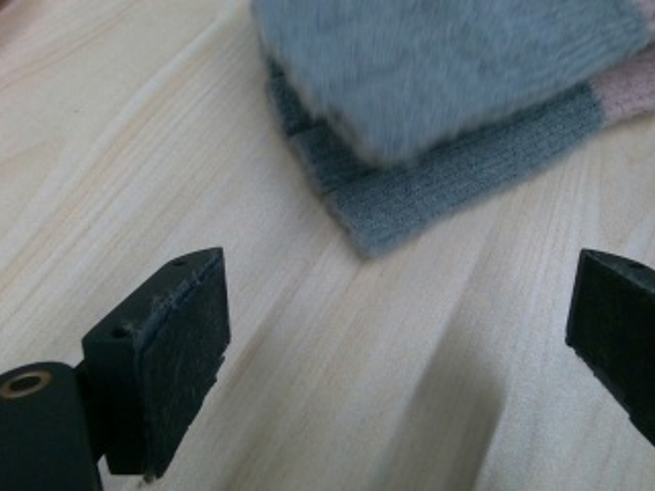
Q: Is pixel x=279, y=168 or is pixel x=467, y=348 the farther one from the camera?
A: pixel x=279, y=168
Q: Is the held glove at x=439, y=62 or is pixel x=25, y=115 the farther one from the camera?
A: pixel x=25, y=115
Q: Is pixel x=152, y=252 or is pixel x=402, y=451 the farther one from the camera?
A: pixel x=152, y=252
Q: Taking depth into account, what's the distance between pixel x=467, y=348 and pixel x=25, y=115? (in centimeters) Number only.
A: 15.2
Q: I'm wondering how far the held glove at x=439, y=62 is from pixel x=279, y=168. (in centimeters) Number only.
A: 5.7
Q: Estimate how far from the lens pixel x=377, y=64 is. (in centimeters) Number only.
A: 11.1
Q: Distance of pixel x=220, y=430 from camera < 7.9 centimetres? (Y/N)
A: N
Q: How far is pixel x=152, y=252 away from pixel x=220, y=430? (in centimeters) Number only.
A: 5.2
